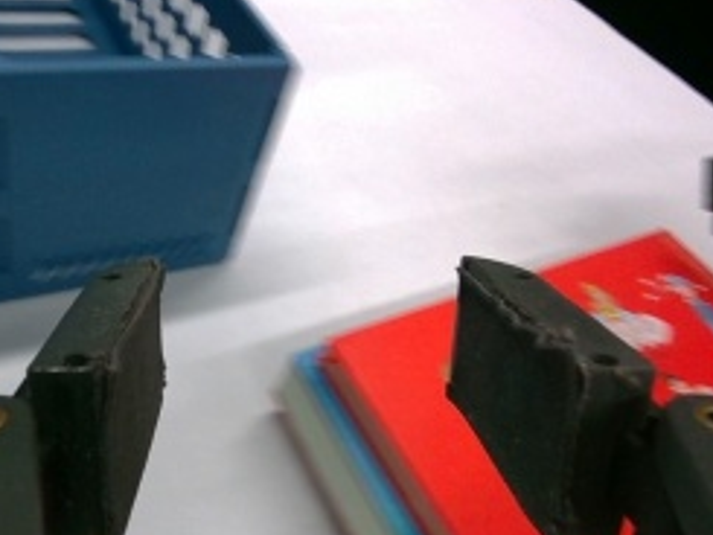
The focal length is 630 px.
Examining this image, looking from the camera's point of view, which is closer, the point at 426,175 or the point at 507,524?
the point at 507,524

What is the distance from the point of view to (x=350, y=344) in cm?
17.7

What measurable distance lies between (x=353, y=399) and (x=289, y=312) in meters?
0.072

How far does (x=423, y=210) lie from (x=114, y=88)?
0.597 ft

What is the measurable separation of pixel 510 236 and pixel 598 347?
25.2 centimetres

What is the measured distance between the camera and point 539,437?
0.080 meters

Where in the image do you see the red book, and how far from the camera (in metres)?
(414, 396), 0.173 metres

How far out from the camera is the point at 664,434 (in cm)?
6.9

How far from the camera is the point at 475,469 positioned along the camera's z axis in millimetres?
165

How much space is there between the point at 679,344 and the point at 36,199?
213mm

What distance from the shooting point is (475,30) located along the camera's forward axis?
489mm

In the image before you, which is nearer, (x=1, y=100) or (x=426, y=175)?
(x=1, y=100)

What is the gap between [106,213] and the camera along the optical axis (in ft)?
0.617

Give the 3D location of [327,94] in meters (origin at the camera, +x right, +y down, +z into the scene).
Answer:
(-0.017, -0.096, 0.351)

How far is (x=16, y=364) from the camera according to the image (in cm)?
18.1

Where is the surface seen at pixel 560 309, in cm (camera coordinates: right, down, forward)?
(2.6, 0.5, 8.7)

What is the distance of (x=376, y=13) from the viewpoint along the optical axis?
45.0 cm

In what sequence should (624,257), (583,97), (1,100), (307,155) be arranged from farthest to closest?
(583,97) > (307,155) > (624,257) > (1,100)
